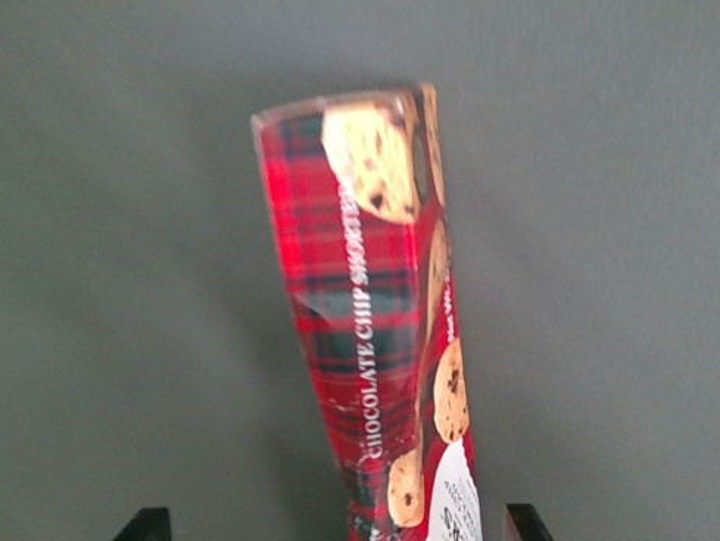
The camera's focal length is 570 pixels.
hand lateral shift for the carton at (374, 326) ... right 1.2 centimeters
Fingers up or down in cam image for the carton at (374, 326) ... up
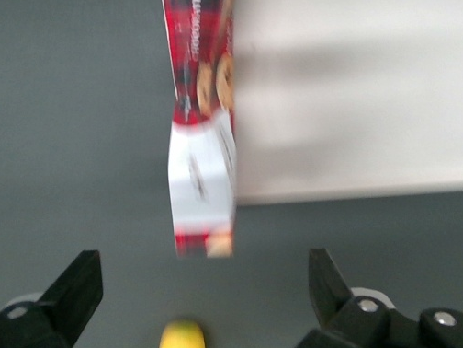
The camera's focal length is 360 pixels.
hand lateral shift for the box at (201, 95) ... left 0.3 centimeters
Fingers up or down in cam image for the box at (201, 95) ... up
